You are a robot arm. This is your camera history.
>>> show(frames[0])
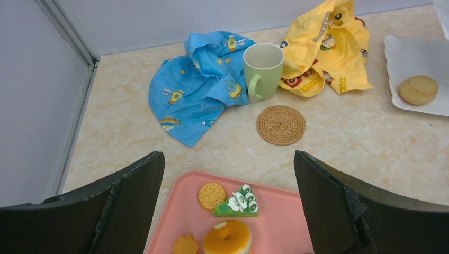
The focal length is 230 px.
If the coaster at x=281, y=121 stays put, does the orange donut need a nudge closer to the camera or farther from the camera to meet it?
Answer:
farther
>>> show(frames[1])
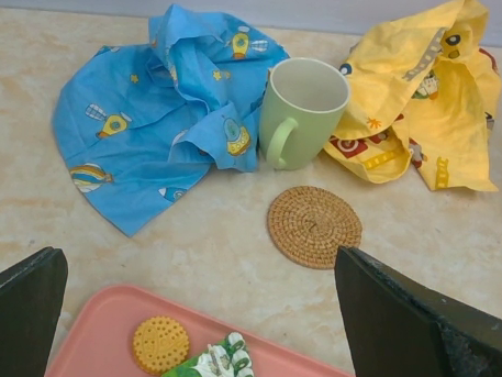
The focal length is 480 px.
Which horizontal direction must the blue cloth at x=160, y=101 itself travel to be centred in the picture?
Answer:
right
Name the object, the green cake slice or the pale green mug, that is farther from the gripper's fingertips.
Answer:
the pale green mug
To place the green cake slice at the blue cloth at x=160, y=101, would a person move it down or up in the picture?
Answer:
up
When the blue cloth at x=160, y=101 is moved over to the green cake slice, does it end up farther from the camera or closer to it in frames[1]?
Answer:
closer
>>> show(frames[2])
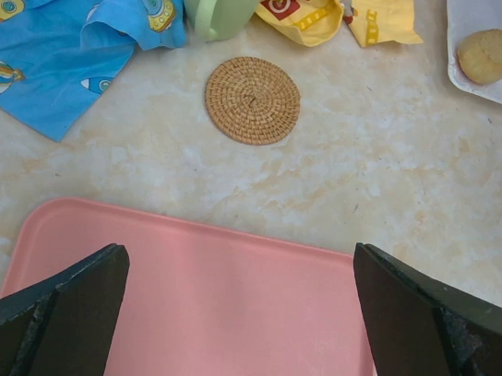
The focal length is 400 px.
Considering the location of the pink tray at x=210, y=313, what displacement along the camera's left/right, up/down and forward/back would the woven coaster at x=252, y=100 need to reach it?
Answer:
3.7cm to the left / 19.5cm down / 6.7cm back
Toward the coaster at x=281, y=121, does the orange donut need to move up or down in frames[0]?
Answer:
up
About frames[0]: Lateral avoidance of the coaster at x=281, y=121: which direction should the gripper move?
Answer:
left
